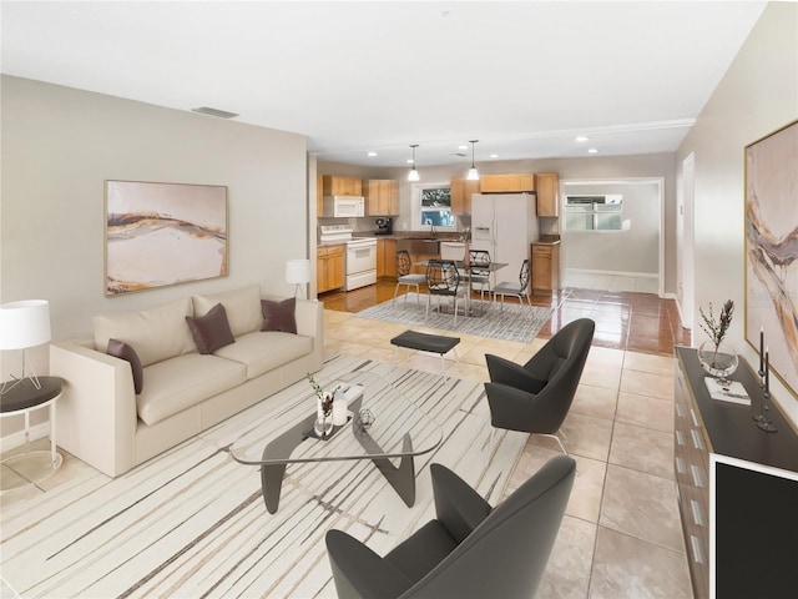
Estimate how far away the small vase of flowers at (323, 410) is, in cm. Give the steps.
Endpoints: (313, 375), (321, 439)
Actual size ≈ 36.3 cm
Apparent size = √((321 − 313)² + (439 − 375)²) = 64 px
Focal length ≈ 440 px
Distance = focal length × actual size / apparent size = 440 × 36.3 / 64 = 249.6 cm
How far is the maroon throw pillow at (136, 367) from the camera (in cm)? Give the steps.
Endpoints: (109, 339), (142, 386)
Actual size ≈ 38.3 cm
Apparent size = √((142 − 109)² + (386 − 339)²) = 57 px
Distance = focal length × actual size / apparent size = 440 × 38.3 / 57 = 295.6 cm
